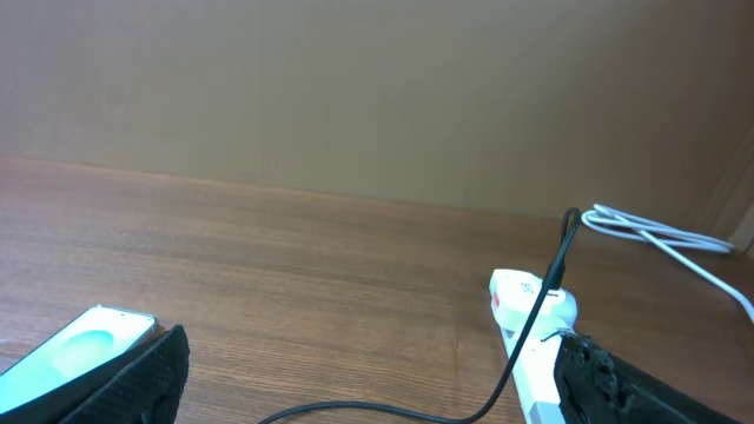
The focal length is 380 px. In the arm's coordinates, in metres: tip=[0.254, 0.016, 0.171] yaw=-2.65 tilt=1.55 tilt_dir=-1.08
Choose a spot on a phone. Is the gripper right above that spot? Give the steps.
Phone: pixel (100, 335)
Going straight down, the gripper lands: below the picture
Gap right in the picture ≈ -0.212 m
Gap up in the picture ≈ 0.167 m
Picture right, in the arm's axes = (cos(yaw), sin(yaw)) = (cos(-2.65), sin(-2.65)) = (-0.882, -0.472)
Picture up, in the arm's axes = (-sin(yaw), cos(yaw)) = (0.472, -0.882)
Move = gap right × picture right + gap up × picture up = -0.212 × (-0.882, -0.472) + 0.167 × (0.472, -0.882) = (0.266, -0.047) m
Target = tip + move = (0.254, 0.016) + (0.266, -0.047) = (0.520, -0.031) m
Length of the move = √(0.266² + (-0.047)²) = 0.270 m
Lined up (within 0.02 m)? 0.270 ≥ 0.02, so no
